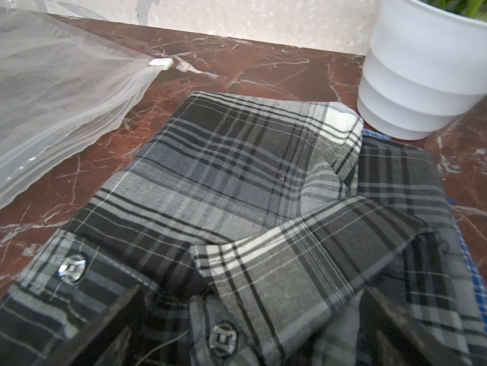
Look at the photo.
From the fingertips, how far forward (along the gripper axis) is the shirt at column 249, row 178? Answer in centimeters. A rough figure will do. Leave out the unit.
8

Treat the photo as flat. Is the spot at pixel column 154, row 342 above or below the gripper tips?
below

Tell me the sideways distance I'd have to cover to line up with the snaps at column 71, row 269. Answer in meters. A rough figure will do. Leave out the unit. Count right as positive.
-0.09

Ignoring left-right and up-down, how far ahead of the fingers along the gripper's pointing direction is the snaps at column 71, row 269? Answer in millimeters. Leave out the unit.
15

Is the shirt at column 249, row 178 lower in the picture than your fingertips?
no

